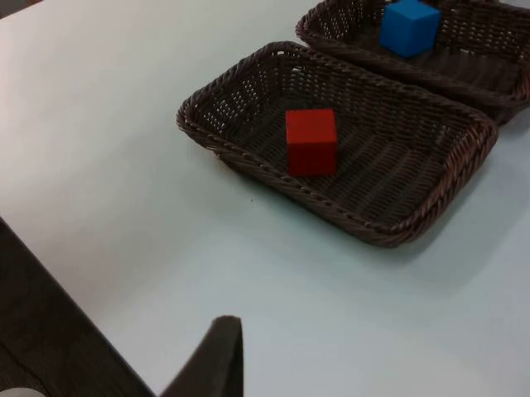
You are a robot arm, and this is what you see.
In a horizontally flipped copy of this photo, which side would the blue cube located at <409, 25> be on compared with the red cube located at <311, 132>, right or left?
Left
From this camera angle, which side of the red cube located at <311, 132> should you search to find the blue cube located at <409, 25>: right or left?
Right
